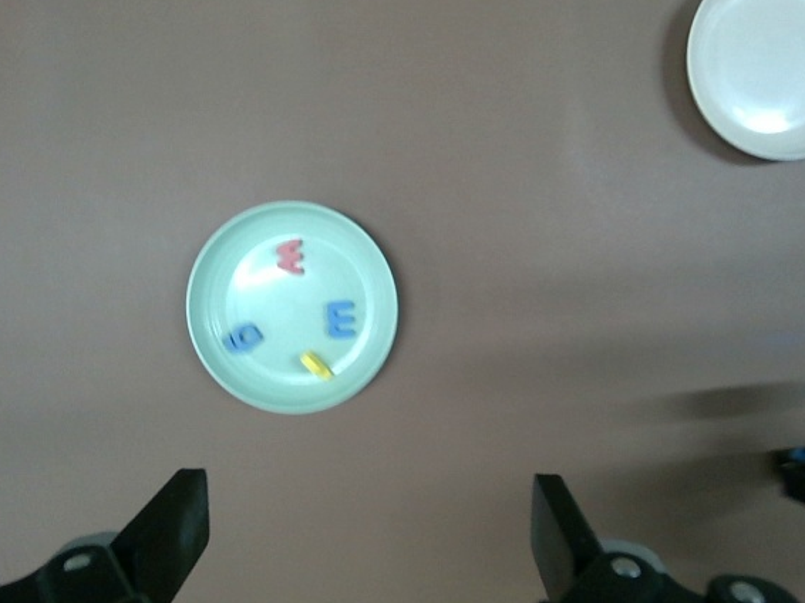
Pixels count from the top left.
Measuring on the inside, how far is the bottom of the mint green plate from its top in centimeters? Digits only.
2
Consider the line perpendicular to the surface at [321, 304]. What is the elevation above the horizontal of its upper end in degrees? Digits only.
86
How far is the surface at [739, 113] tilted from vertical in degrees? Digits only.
77
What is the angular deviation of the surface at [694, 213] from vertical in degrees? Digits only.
90
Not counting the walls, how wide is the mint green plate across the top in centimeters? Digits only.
19
